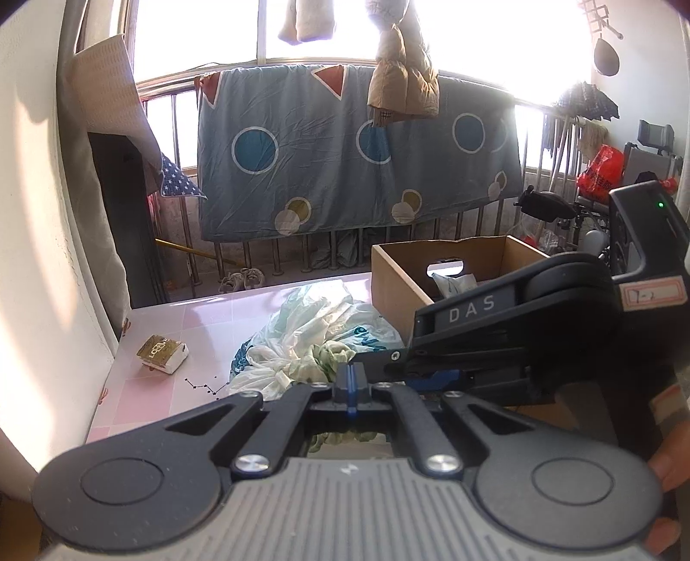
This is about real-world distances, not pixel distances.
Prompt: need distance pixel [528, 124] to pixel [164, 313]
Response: 213.4 cm

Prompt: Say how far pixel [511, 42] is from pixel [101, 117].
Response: 224.3 cm

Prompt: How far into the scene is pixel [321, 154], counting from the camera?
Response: 142.3 cm

